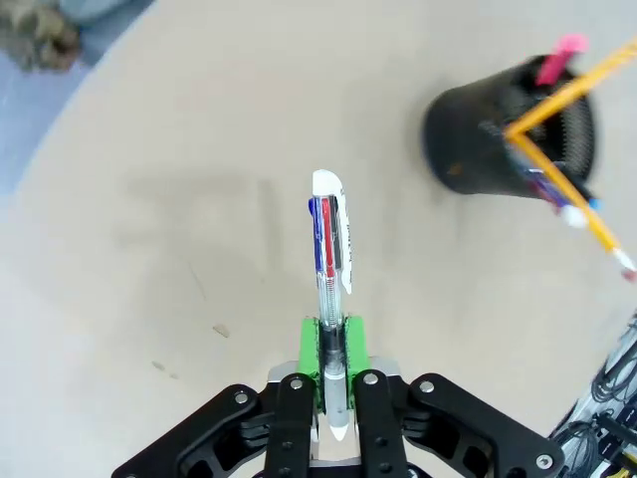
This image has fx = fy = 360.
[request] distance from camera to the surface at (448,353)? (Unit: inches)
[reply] 11.2 in, roughly.
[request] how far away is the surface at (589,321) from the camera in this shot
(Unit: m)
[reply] About 0.317 m from the camera.
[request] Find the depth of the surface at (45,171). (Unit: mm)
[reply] Maybe 202 mm.
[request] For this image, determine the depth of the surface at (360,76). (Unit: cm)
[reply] The surface at (360,76) sits about 22.9 cm away.
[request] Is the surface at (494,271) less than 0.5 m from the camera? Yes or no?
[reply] yes
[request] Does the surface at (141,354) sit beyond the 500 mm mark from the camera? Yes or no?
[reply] no
